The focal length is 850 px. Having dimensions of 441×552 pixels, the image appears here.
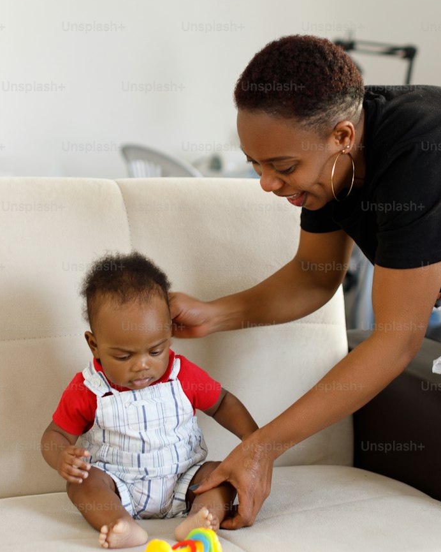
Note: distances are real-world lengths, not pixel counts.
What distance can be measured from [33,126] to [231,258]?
215 cm

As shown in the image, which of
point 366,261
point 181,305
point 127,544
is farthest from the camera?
point 366,261

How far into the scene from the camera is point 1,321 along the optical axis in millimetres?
1496

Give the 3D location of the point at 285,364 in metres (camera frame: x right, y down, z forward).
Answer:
(0.13, 0.17, 1.69)

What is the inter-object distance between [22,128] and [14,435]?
2.32 m

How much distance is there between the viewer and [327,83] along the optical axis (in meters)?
1.29

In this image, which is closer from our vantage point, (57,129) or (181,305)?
(181,305)

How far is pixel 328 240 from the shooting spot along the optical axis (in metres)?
1.62

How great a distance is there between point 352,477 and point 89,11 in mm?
2628

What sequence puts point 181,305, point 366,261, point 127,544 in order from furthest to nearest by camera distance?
point 366,261 > point 181,305 > point 127,544

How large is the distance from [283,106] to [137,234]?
464mm

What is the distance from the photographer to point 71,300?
155 centimetres

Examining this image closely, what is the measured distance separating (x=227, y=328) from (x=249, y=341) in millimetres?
77

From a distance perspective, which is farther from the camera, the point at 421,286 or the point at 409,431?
the point at 409,431

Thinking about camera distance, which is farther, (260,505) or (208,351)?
(208,351)

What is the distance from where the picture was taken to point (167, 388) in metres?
1.45

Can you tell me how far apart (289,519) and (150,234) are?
590 mm

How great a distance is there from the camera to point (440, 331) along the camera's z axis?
336cm

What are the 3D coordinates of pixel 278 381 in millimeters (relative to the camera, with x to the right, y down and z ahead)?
(115, 208, 1677)

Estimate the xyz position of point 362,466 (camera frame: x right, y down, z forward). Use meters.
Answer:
(0.29, 0.39, 1.73)

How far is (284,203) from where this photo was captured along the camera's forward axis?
1747 mm

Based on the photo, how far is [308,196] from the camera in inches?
54.8

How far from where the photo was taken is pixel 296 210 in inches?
68.8
